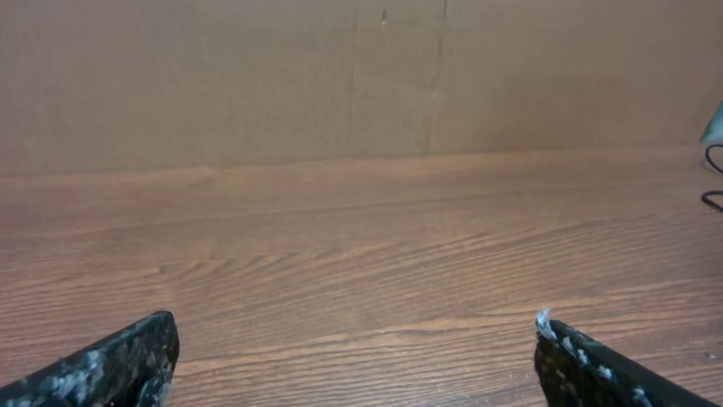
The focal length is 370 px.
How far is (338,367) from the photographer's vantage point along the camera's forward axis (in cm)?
28.0

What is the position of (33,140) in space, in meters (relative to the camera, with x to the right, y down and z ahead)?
(-0.471, -0.090, 0.520)

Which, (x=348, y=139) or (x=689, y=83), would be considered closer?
(x=348, y=139)

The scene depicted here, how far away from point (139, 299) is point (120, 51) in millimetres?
358

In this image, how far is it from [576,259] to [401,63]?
0.38 m

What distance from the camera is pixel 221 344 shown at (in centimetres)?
29.4

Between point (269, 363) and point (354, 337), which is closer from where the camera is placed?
point (269, 363)

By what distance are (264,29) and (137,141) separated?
256 mm

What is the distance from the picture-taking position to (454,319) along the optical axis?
329 millimetres

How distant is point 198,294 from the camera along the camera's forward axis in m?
0.34

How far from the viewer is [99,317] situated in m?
0.31

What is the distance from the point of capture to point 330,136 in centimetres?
62.1

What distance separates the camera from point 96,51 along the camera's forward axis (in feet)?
1.60

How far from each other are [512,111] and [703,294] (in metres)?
0.41

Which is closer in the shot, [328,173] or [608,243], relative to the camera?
[608,243]

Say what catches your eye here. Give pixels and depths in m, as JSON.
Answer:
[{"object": "brown cardboard wall", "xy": [362, 79], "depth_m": 0.589}]

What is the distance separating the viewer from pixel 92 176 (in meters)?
0.54

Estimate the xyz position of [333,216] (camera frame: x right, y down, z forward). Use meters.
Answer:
(-0.037, 0.016, 0.473)
